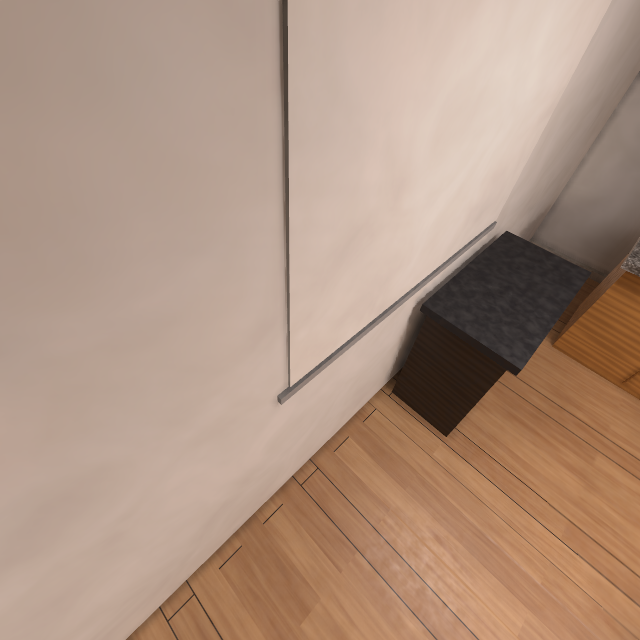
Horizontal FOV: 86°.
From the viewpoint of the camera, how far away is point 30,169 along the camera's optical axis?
1.155ft

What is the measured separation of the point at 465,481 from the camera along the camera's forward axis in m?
2.071

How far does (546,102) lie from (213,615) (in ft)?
8.753

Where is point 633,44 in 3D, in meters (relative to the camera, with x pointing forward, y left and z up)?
(1.896, -1.731, 1.521)

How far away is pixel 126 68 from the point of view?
0.360m

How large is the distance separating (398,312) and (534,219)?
221.8 cm

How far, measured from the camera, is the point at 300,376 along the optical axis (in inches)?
46.68

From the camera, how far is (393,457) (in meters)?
2.136

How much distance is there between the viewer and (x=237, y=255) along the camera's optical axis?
63.8 centimetres

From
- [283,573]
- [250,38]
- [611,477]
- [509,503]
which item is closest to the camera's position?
[250,38]

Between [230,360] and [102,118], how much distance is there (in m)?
0.556

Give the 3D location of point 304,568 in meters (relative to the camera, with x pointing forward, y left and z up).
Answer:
(1.748, 0.079, -1.265)

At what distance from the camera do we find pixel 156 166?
1.444 feet

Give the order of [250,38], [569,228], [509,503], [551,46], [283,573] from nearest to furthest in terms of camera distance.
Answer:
[250,38], [551,46], [283,573], [509,503], [569,228]

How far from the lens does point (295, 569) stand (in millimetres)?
1743

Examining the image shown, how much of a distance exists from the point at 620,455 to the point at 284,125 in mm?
2887

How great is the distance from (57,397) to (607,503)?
277.4cm

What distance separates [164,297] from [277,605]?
177.3 cm

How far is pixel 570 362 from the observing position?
269.8 cm

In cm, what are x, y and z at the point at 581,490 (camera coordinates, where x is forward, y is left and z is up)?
(208.0, -158.4, -103.3)

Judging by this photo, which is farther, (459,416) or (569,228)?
(569,228)

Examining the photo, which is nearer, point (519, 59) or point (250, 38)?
point (250, 38)

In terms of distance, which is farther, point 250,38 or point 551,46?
point 551,46
